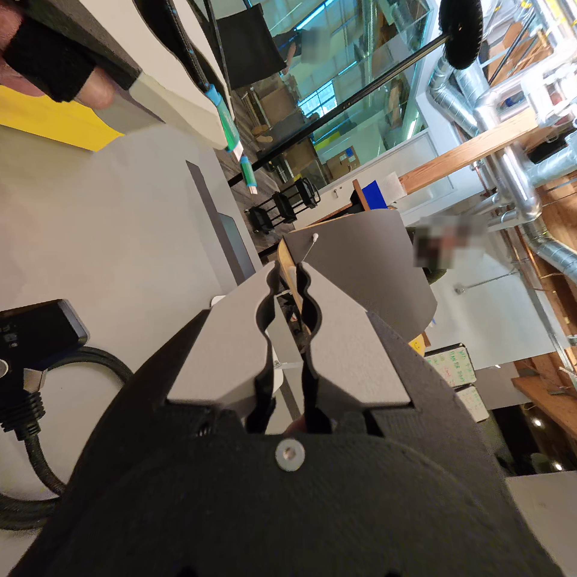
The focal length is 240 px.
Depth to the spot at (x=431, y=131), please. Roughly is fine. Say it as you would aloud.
three hundred forty-eight centimetres
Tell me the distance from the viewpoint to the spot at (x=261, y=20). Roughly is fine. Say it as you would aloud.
one hundred three centimetres
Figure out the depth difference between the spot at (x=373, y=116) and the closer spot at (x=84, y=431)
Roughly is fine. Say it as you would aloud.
three hundred eighty-three centimetres
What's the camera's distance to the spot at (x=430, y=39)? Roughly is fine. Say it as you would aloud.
two hundred fifty-nine centimetres
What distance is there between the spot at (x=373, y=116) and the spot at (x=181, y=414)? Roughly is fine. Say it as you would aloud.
five hundred fifteen centimetres
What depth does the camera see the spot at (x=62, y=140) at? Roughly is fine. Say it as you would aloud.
thirty-one centimetres
